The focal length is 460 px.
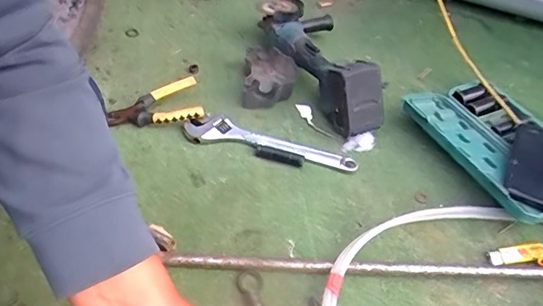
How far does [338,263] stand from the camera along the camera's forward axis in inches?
23.60

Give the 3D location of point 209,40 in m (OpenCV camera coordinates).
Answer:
(-0.140, -0.253, 1.035)

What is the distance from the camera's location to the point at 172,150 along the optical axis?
0.75m

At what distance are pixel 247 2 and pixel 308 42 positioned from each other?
1.014 ft

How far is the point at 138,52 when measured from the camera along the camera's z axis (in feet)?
3.27

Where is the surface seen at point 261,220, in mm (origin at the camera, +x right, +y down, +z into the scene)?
(-14, 97, 663)

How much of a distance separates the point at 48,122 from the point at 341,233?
0.45 m

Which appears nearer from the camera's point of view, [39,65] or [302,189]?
[39,65]

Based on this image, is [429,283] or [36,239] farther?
[429,283]

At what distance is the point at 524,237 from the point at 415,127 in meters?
0.25

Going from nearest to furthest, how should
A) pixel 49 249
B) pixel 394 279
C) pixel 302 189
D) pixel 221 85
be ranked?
pixel 49 249, pixel 394 279, pixel 302 189, pixel 221 85

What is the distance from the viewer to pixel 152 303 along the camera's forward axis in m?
0.33

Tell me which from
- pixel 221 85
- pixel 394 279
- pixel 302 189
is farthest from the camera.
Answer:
pixel 221 85

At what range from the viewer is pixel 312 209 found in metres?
0.70

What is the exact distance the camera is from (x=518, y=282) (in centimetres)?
62.0

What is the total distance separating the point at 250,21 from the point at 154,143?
488 mm

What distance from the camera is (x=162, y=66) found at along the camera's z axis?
96.4 centimetres

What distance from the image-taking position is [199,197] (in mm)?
679

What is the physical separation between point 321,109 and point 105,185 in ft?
1.87

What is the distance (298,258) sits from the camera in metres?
0.62

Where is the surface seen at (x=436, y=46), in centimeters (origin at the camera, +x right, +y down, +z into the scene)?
(40.4, -26.0, 112.6)

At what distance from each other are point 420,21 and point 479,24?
14.0 cm
